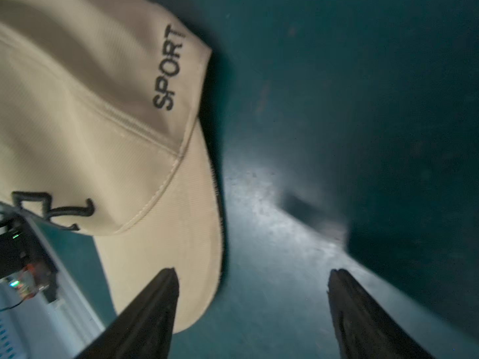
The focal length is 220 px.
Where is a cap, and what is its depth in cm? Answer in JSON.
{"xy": [62, 100], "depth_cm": 12.0}
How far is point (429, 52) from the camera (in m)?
0.083
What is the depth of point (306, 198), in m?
0.114
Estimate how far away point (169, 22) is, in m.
0.120
